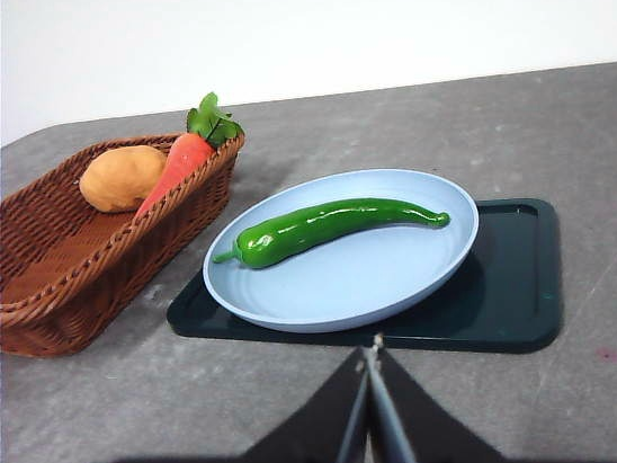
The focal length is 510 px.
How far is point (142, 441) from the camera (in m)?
0.28
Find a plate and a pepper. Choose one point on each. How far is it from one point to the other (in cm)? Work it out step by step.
Plate: at (372, 287), depth ≈ 34.8 cm
Pepper: at (337, 225), depth ≈ 39.6 cm
Offset in the image plane ≈ 5.3 cm
Depth offset = 39.6 − 34.8 = 4.8 cm
Total distance = √(offset in the image plane² + depth offset²) = √(5.3² + 4.8²) = 7.2 cm
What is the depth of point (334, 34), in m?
0.72
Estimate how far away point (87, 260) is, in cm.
33.0
